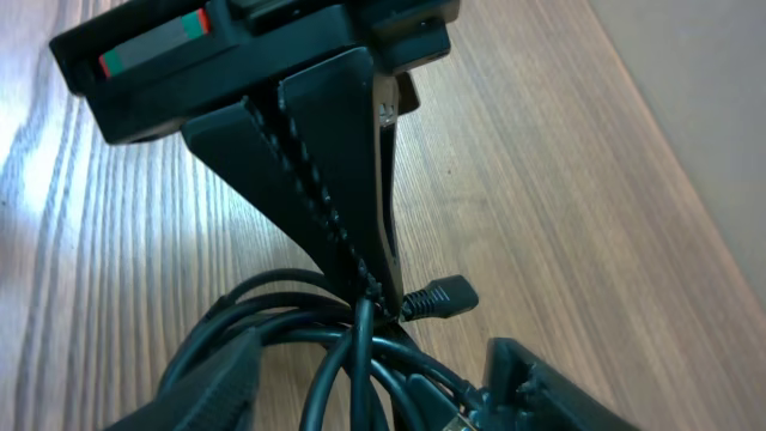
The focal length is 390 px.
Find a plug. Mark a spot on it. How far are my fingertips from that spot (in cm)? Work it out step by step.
Where the fingertips would meet: pixel (378, 356), depth ~ 9.5 cm
Plug: pixel (448, 298), depth ~ 14.3 cm
Forward = object depth - fingertip depth = 14.3 - 9.5 = 4.8 cm
Right of the fingertips ~ 2.6 cm
Down from the fingertips ~ -0.4 cm
Total distance = sqrt(forward**2 + right**2 + down**2) = sqrt(4.8**2 + 2.6**2 + (-0.4)**2) = 5.5 cm
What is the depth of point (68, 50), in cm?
9.3
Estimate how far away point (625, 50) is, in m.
0.50
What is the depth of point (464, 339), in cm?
29.7
